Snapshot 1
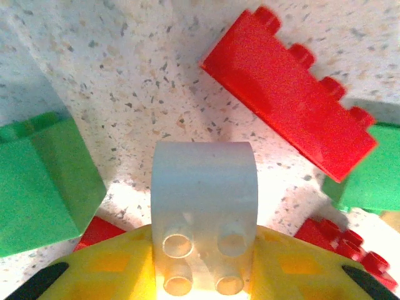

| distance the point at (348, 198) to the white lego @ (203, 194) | 7.4 cm |
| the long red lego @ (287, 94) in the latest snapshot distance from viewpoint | 7.5 cm |
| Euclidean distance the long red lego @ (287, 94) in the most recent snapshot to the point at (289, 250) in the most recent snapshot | 4.6 cm |
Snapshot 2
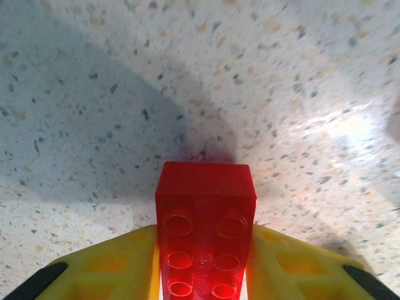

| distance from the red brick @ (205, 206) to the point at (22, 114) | 7.8 cm |
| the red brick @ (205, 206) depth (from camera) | 7.5 cm |
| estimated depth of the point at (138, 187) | 10.5 cm |
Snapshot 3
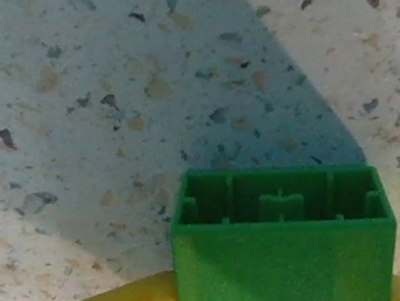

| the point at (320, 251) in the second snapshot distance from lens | 6.8 cm |
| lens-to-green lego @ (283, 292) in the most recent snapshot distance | 7.9 cm |
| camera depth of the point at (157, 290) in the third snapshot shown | 8.4 cm |
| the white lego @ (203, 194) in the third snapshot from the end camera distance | 7.3 cm |
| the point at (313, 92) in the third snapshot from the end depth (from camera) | 7.5 cm |
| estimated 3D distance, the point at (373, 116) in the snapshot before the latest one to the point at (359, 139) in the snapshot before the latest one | 1.0 cm |
